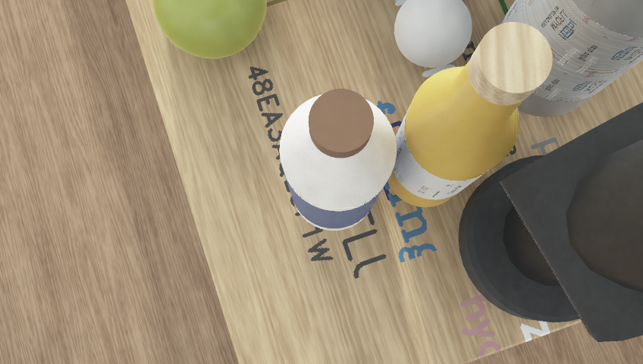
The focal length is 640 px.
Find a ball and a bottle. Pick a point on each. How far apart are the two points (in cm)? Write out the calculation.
Ball: pixel (433, 31), depth ≈ 44.7 cm
Bottle: pixel (468, 115), depth ≈ 29.7 cm
Difference across the image ≈ 7.5 cm
Depth difference = 44.7 - 29.7 = 15.0 cm
Distance = √(difference across the image² + depth difference²) = √(7.5² + 15.0²) = 16.8 cm
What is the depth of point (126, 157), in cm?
118.6
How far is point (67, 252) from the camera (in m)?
1.16
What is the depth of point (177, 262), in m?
1.15
